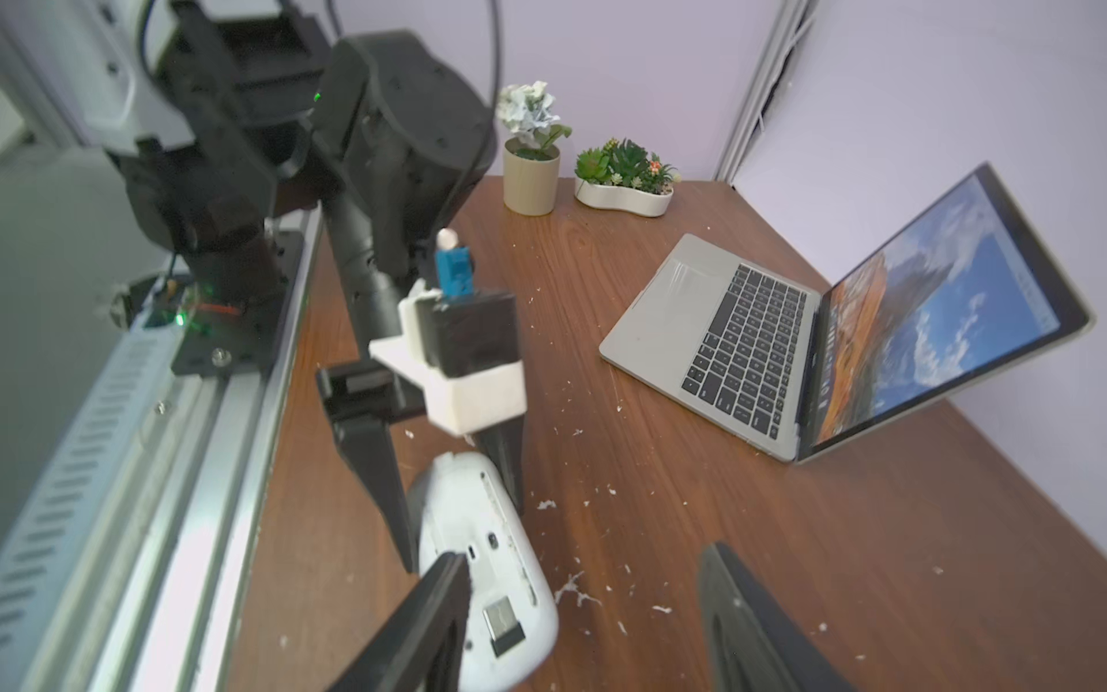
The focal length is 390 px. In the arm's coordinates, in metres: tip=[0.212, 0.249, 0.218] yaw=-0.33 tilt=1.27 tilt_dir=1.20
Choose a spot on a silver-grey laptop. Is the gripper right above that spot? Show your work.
Silver-grey laptop: at (719, 335)
Where the gripper would land: (541, 663)
Offset right in the image ≈ 0.198 m
Offset up in the image ≈ 0.308 m
Image right, in the arm's axes = (cos(yaw), sin(yaw)) = (cos(-0.33), sin(-0.33)) = (0.946, -0.324)
Image up, in the arm's axes = (-sin(yaw), cos(yaw)) = (0.324, 0.946)
Move = offset right × image right + offset up × image up = 0.198 × (0.946, -0.324) + 0.308 × (0.324, 0.946) = (0.287, 0.227) m
Goal = tip + move = (0.212, 0.249) + (0.287, 0.227) = (0.499, 0.476) m
Length of the move = √(0.287² + 0.227²) = 0.366 m
Lined up (within 0.02 m)? 0.366 ≥ 0.02, so no
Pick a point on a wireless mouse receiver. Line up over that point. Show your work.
Wireless mouse receiver: at (507, 628)
Where the gripper would land: (541, 663)
Offset right in the image ≈ -0.017 m
Offset up in the image ≈ 0.011 m
Image right, in the arm's axes = (cos(yaw), sin(yaw)) = (cos(-0.33), sin(-0.33)) = (0.946, -0.324)
Image up, in the arm's axes = (-sin(yaw), cos(yaw)) = (0.324, 0.946)
Move = offset right × image right + offset up × image up = -0.017 × (0.946, -0.324) + 0.011 × (0.324, 0.946) = (-0.013, 0.016) m
Goal = tip + move = (0.212, 0.249) + (-0.013, 0.016) = (0.199, 0.265) m
Length of the move = √((-0.013)² + 0.016²) = 0.021 m
Lined up already (within 0.02 m)? 0.021 ≥ 0.02, so no
